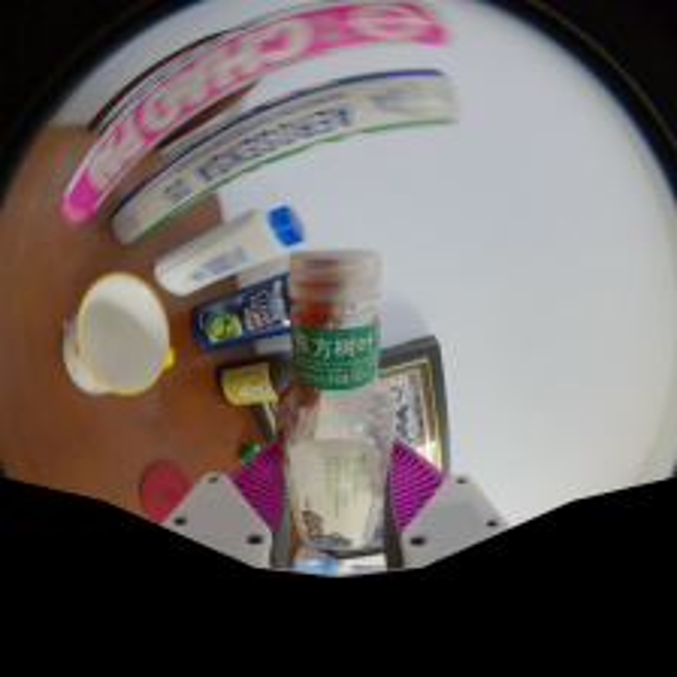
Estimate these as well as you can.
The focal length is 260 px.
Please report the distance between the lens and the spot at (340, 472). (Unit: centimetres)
The camera is 9.6 centimetres from the spot at (340, 472).
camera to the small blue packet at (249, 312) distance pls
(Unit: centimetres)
Roughly 32.2 centimetres from the viewpoint.
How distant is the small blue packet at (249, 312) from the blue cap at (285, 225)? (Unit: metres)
It comes to 0.122 metres.
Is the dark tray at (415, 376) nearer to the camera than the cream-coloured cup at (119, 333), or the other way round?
The nearer one is the cream-coloured cup.
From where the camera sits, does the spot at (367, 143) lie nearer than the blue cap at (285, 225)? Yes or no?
No.
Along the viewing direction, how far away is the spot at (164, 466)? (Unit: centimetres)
Around 23.1 centimetres.
